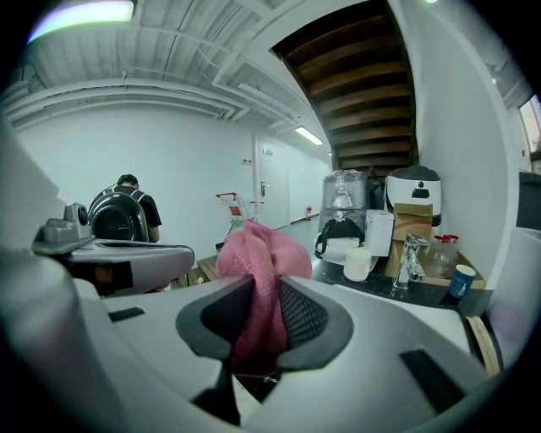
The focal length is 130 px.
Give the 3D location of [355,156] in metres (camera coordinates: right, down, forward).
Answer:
(1.425, -0.936, 1.759)

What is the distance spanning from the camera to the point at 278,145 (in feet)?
9.33

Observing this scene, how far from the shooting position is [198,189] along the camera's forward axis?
173.5 centimetres

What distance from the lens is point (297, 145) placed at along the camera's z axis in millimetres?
3356

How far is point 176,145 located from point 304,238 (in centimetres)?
262.4

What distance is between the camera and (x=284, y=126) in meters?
2.48

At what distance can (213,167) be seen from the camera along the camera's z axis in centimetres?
186.0

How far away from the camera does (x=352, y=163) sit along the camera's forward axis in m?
1.93

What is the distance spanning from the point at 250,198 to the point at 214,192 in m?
0.72

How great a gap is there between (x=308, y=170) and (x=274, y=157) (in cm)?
159.2

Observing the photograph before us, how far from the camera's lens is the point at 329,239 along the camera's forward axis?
1.01 meters

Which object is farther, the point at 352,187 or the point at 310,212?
the point at 310,212

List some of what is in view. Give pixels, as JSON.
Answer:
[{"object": "towel", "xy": [259, 271]}]

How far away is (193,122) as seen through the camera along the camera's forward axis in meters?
1.52

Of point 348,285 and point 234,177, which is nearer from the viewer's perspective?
point 348,285

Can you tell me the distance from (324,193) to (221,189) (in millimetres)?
1539

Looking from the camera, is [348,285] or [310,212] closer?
[348,285]

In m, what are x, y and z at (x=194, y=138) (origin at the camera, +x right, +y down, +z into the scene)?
(-1.105, -1.118, 1.594)
